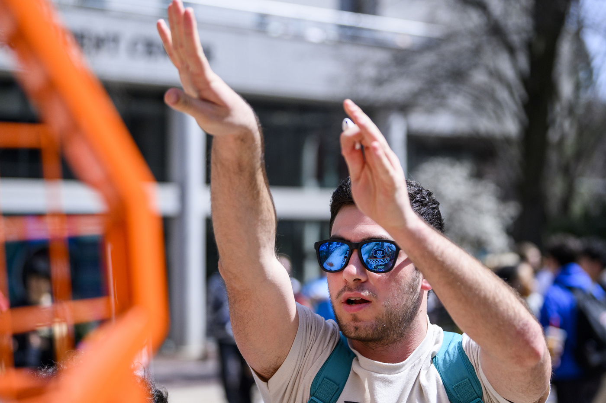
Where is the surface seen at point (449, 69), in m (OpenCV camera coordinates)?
(2.58, -2.33, 10.78)

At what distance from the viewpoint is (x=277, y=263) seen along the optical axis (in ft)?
5.87

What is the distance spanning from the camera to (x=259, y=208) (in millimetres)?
1688

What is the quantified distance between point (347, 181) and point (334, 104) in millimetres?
11209

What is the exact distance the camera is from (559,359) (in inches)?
178

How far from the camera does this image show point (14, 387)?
5.28 ft

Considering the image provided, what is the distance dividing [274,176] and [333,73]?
2606 millimetres

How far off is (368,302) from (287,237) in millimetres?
11943

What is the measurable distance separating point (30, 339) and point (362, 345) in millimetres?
2573

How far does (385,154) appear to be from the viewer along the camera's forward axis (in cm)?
135

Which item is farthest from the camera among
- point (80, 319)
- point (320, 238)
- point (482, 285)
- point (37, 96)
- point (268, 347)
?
point (320, 238)

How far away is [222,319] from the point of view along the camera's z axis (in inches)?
246

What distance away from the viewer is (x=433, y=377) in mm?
1728

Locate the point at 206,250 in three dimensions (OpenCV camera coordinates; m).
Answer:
(-2.00, 1.02, 12.62)

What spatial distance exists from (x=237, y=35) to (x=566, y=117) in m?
6.67

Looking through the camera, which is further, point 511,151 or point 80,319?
point 511,151

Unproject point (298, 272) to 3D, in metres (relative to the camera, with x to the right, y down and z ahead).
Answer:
(-0.10, 1.59, 13.71)

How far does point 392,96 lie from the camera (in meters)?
11.0

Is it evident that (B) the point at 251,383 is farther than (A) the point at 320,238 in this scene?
No

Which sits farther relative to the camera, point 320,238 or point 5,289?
point 320,238

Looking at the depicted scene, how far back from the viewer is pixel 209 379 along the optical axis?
30.7 feet

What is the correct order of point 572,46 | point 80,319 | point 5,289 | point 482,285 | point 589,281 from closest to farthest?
point 482,285 < point 80,319 < point 5,289 < point 589,281 < point 572,46

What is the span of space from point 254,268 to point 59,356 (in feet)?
2.93
